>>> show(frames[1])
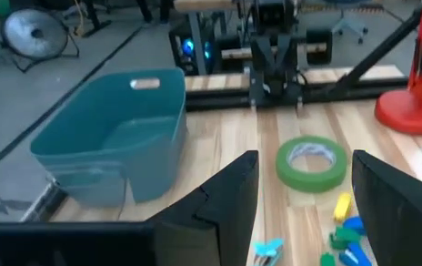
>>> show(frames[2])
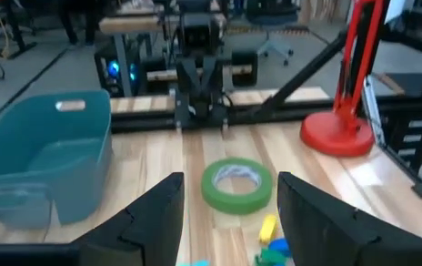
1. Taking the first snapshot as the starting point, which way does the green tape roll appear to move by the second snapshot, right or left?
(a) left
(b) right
(a) left
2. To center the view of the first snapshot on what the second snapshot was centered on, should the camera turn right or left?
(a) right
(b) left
(a) right
